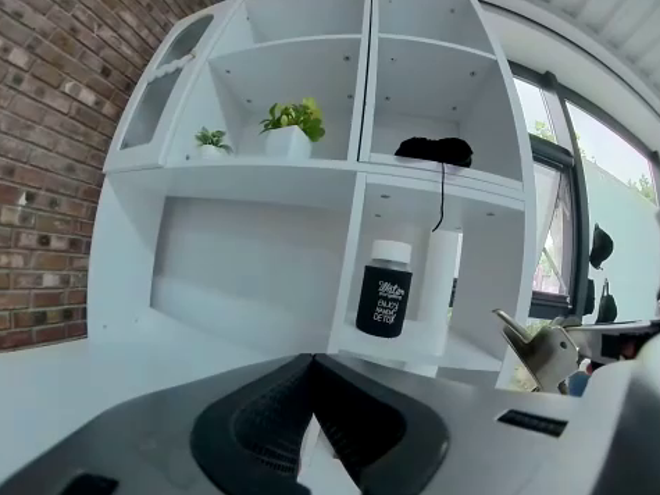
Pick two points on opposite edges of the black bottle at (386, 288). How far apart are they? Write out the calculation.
True size ~ 7.5 cm
Edge pixels: (363, 284), (409, 292)
Size in pixels = sqrt((409 - 363)**2 + (292 - 284)**2) = 47 px
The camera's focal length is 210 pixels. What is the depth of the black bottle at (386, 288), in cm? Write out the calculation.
Distance = focal length * true size / size in pixels = 210 * 7.5 / 47 = 33.5 cm
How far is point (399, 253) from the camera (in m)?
0.316
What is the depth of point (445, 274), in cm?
50.7
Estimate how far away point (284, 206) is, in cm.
64.4
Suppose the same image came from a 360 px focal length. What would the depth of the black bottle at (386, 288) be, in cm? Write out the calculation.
Distance = focal length * true size / size in pixels = 360 * 7.5 / 47 = 57.4 cm
